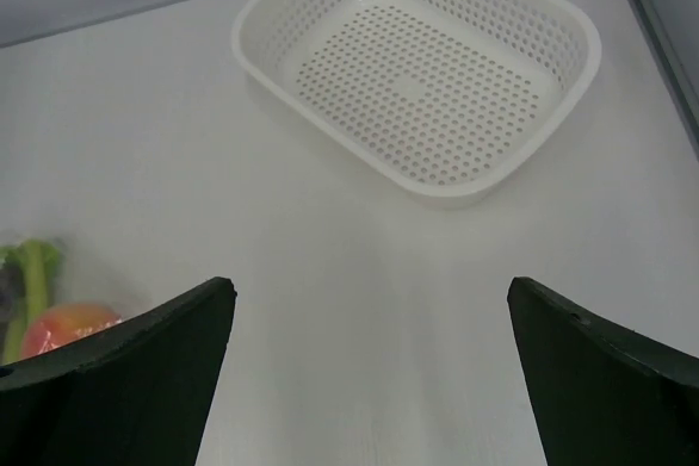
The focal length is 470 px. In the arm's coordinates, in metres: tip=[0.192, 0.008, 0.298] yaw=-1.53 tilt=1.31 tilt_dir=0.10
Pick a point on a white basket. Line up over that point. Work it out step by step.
White basket: pixel (433, 62)
Spot straight below the gripper: (439, 380)
Error right in the image ≈ 0.012 m
Error up in the image ≈ 0.344 m
Image right, in the arm's axes = (cos(yaw), sin(yaw)) = (cos(-1.53), sin(-1.53)) = (0.041, -0.999)
Image up, in the arm's axes = (-sin(yaw), cos(yaw)) = (0.999, 0.041)
Move = error right × image right + error up × image up = 0.012 × (0.041, -0.999) + 0.344 × (0.999, 0.041) = (0.344, 0.002) m
Target = tip + move = (0.192, 0.008) + (0.344, 0.002) = (0.536, 0.010) m
Length of the move = √(0.344² + 0.002²) = 0.344 m
Lined up before the move (within 0.02 m)? 0.344 ≥ 0.02, so no
